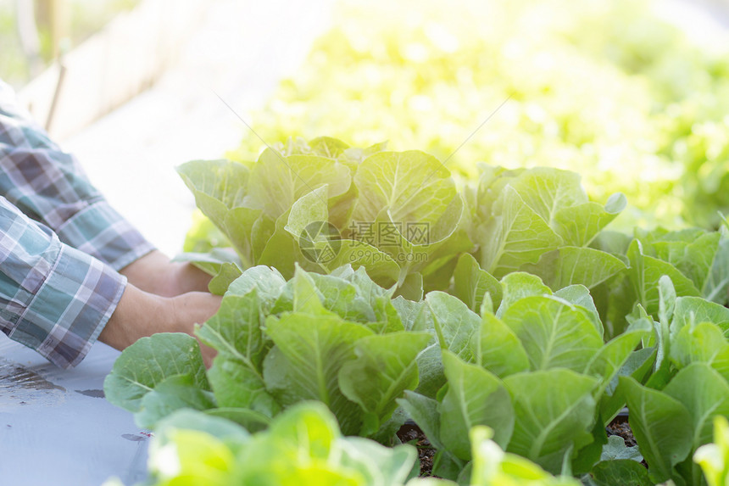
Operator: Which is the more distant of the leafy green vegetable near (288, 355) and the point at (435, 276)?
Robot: Looks like the point at (435, 276).
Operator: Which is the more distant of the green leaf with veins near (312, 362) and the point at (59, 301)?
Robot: Looks like the point at (59, 301).
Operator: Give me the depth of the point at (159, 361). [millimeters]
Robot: It's 812 millimeters away.
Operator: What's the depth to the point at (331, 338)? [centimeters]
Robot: Approximately 74.3 centimeters.
